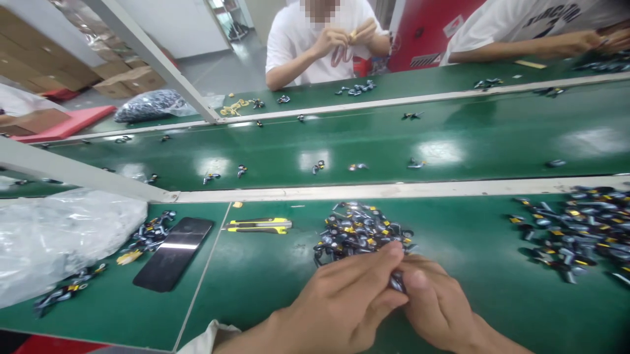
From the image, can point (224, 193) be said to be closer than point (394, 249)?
No

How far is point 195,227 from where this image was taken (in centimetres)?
34.5

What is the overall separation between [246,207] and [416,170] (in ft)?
6.21

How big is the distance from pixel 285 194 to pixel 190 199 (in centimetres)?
26.5

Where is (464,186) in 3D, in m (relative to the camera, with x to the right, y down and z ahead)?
(0.329, 0.019, 0.323)

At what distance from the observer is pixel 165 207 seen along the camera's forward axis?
405 millimetres

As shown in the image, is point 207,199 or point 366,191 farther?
point 207,199

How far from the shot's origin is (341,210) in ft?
1.05

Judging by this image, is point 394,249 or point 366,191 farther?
point 366,191

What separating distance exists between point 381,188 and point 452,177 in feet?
6.16

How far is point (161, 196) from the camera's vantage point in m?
0.41

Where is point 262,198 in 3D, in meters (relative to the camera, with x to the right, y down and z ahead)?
(-0.114, 0.059, 0.370)

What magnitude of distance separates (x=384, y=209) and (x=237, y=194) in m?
0.34

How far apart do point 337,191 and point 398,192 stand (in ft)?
0.43

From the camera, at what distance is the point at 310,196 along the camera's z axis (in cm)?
35.0

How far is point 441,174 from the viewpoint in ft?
5.28

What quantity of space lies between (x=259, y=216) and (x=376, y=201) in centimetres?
25.7

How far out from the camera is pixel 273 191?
376 mm

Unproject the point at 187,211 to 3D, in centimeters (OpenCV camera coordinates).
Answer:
(-30.8, 10.6, 38.4)

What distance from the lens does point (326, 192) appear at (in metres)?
0.35

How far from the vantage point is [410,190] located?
32.7 cm
